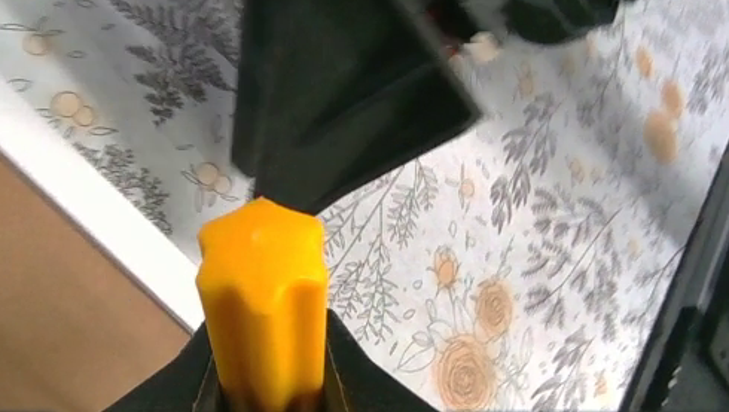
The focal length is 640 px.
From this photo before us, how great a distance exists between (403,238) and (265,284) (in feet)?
0.795

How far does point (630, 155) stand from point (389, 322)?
0.798 feet

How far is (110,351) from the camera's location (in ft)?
0.656

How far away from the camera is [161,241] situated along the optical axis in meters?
0.216

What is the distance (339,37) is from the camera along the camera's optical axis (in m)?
0.182

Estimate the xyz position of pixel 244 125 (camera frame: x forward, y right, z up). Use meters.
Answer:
(0.237, -0.045, 0.030)

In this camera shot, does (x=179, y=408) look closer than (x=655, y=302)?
Yes

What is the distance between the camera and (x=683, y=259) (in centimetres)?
47.3

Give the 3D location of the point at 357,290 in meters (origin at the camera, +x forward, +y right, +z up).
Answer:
(0.292, -0.004, -0.039)

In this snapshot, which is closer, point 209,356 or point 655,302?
point 209,356

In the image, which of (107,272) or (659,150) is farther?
(659,150)

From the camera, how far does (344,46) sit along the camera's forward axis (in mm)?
184

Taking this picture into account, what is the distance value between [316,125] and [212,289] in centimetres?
12.3

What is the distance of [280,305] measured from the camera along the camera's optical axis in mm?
76

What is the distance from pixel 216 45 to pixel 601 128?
27.4 centimetres

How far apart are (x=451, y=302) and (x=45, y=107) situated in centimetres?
20.8

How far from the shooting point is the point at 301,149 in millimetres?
195

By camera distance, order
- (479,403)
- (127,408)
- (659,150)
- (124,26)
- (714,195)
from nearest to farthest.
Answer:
(127,408) < (124,26) < (479,403) < (659,150) < (714,195)

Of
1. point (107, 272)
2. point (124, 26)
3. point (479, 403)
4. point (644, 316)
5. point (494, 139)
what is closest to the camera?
point (107, 272)

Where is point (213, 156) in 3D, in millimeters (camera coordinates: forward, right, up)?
(260, -63, 20)

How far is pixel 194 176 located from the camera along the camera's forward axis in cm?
25.2

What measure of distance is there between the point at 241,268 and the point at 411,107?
13.0cm

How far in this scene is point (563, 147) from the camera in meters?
0.409
